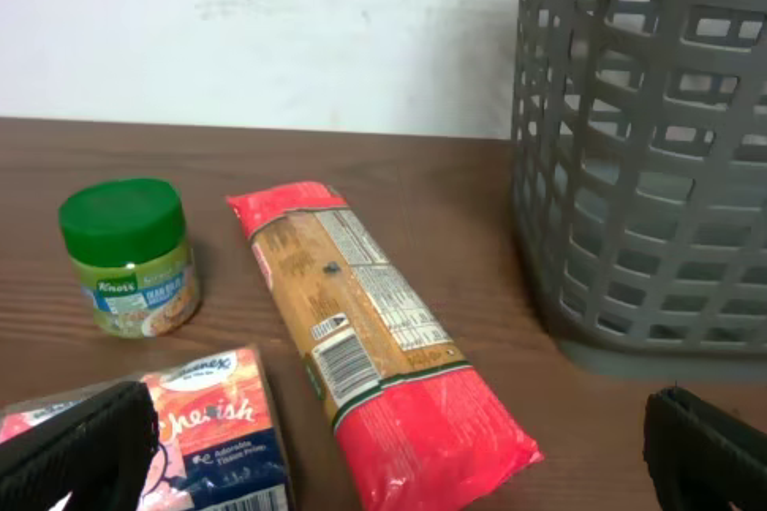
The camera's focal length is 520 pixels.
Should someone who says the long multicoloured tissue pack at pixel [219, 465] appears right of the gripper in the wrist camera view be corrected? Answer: yes
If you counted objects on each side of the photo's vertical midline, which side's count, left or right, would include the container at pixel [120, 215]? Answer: left
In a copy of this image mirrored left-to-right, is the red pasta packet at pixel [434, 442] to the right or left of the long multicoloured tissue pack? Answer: left
